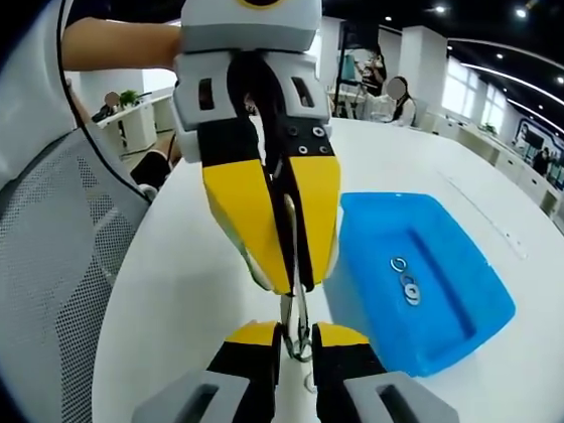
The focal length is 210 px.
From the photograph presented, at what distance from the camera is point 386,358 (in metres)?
0.11

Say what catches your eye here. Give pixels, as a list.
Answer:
- tweezers [298, 328]
- mesh chair [35, 314]

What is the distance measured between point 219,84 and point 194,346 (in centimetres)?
16.9

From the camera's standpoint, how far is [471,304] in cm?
12.6

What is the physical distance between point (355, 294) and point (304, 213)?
12.7cm

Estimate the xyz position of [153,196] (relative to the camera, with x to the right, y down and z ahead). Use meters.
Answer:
(-0.423, -0.055, 0.611)

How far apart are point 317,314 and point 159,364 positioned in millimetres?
133

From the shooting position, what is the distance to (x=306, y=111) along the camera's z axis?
3.65 inches

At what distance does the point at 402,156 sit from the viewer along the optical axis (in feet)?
1.51

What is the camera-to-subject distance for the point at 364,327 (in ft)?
0.46

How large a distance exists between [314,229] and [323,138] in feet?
0.14

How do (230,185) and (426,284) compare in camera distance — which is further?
(426,284)

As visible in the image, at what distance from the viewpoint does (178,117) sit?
81 millimetres

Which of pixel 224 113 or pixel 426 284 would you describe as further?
pixel 426 284

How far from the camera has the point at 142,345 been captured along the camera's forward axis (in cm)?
11.7

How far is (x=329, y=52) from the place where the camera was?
125.43 inches

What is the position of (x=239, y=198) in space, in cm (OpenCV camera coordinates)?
(-1.5, -0.4, 7.4)

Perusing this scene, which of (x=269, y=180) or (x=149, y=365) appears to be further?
(x=149, y=365)
